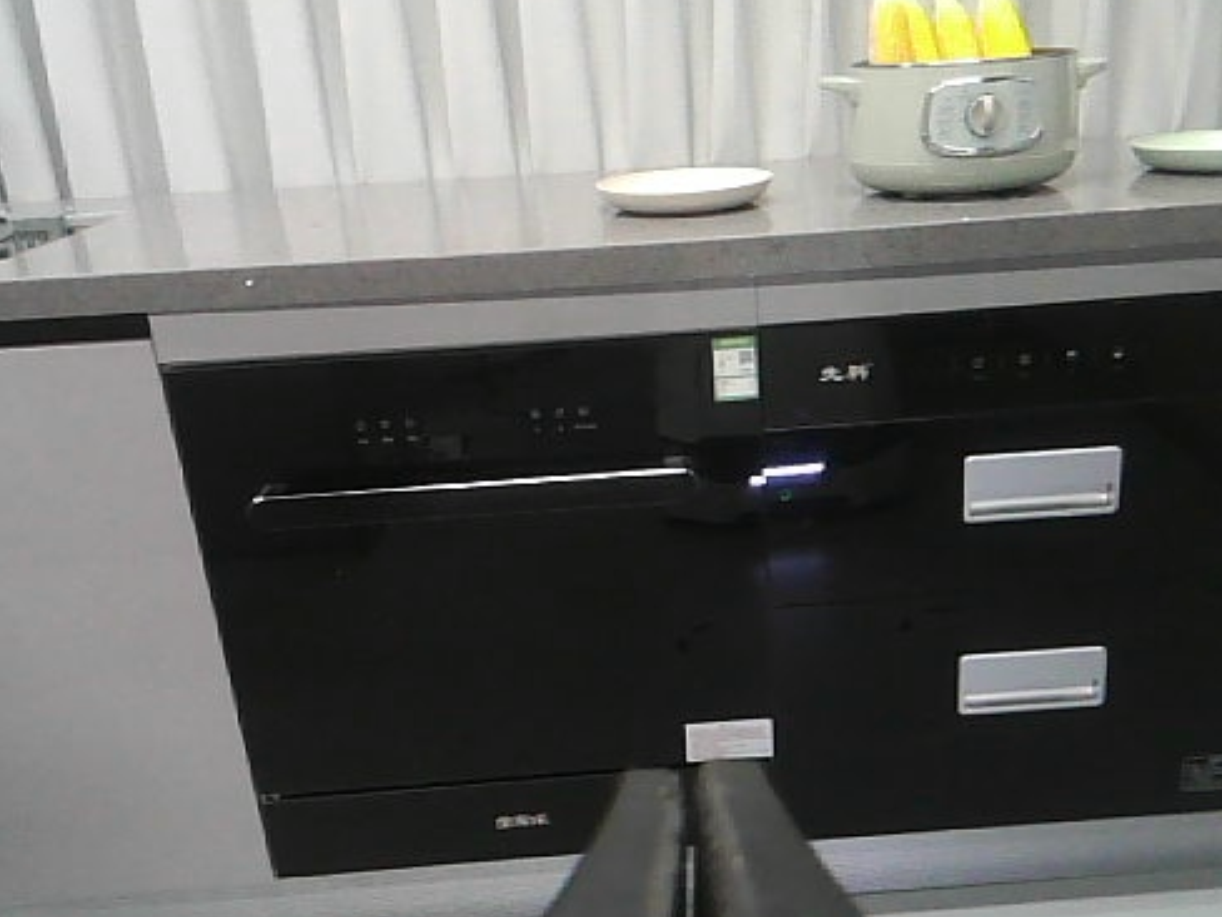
wondering how long the pot seen at (977, 124) is
Report lengths in m. A rough figure will do. -> roughly 0.2 metres
depth from camera for the pot seen at (977, 124)
Report lengths in m. A rough figure will do. -> roughly 1.2 metres
how far away is the white plate seen at (717, 194) from the pot seen at (977, 124)
Report lengths in m. A rough figure will do. -> roughly 0.3 metres
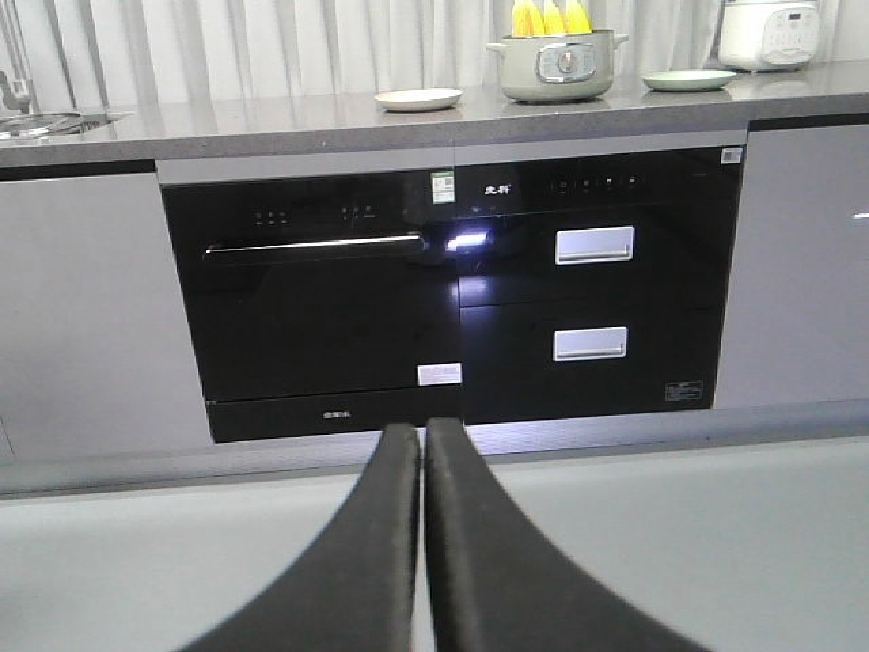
depth from camera for the white plate seen at (421, 98)
Report lengths in m. A rough figure will do. -> roughly 1.5 metres
how far away is the white appliance seen at (767, 34) from the white plate seen at (421, 98)
Report lengths in m. A rough figure will do. -> roughly 0.9 metres
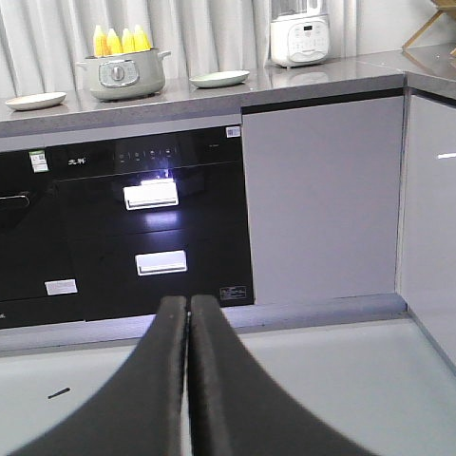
depth from camera for the pot seen at (130, 75)
Report lengths in m. A rough figure will do. -> roughly 1.4 metres
how far away is the white appliance seen at (299, 28) from the white plate seen at (28, 100)
Report lengths in m. A rough figure will do. -> roughly 1.0 metres
